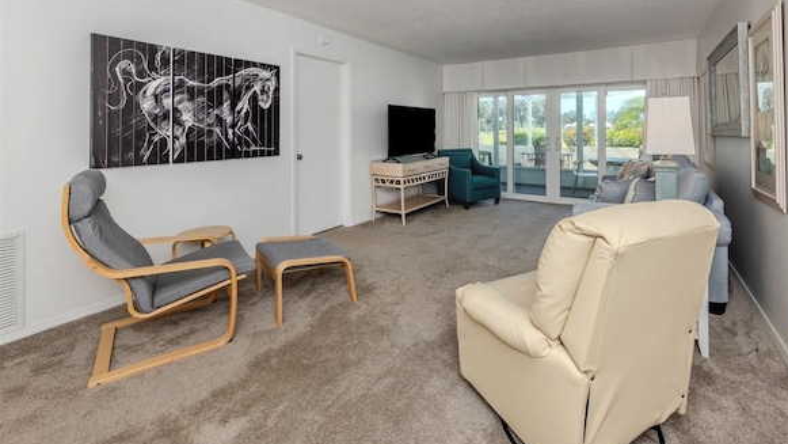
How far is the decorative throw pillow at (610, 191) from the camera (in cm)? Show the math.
Edge pixels: (595, 190), (627, 192)
Real size ≈ 27.7 cm
Size in pixels = sqrt((627 - 595)^2 + (192 - 190)^2) = 32 px
Focal length ≈ 400 px
Depth = focal length * real size / size in pixels = 400 * 27.7 / 32 = 346.2 cm
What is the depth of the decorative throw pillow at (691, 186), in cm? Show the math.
Edge pixels: (694, 168), (694, 202)
Real size ≈ 20.9 cm
Size in pixels = 202 - 168 = 34 px
Depth = focal length * real size / size in pixels = 400 * 20.9 / 34 = 245.9 cm
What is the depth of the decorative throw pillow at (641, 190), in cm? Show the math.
Edge pixels: (624, 198), (655, 198)
Real size ≈ 22.9 cm
Size in pixels = 655 - 624 = 31 px
Depth = focal length * real size / size in pixels = 400 * 22.9 / 31 = 295.5 cm
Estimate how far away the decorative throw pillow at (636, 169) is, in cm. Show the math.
Edge pixels: (618, 173), (650, 173)
Real size ≈ 31.1 cm
Size in pixels = 650 - 618 = 32 px
Depth = focal length * real size / size in pixels = 400 * 31.1 / 32 = 388.8 cm
